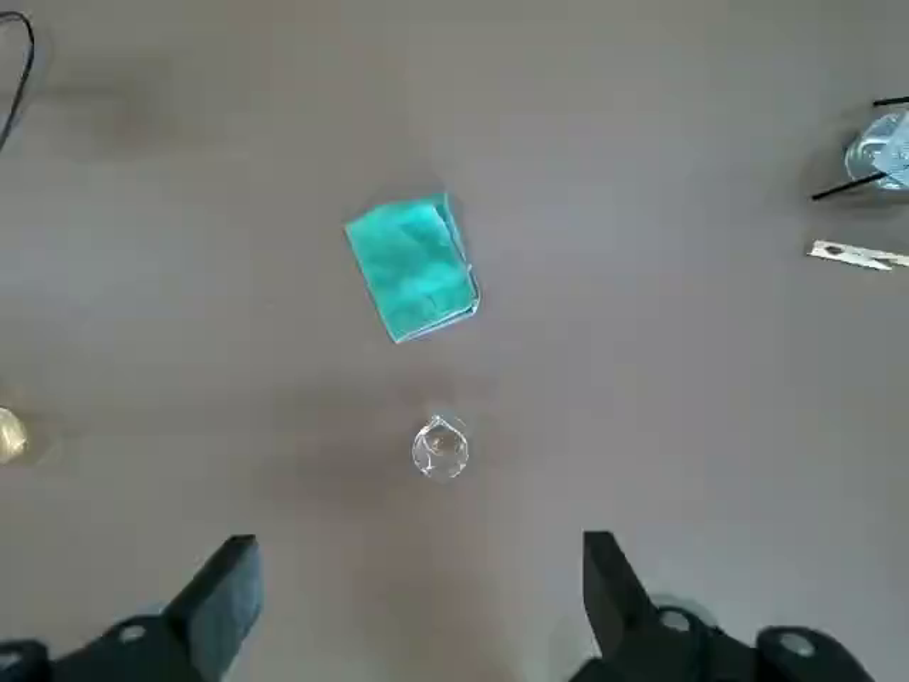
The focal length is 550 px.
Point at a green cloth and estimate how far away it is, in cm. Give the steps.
Location: (408, 247)
Edges: (392, 203), (437, 327)
Size in the image = sqrt((437 - 392)^2 + (327 - 203)^2) = 132 px
True size ≈ 14.6 cm
Distance from the camera = focal length * true size / size in the image = 550 * 14.6 / 132 = 60.8 cm
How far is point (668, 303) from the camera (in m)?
0.623
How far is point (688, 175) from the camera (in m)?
0.608
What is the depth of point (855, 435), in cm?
63.0
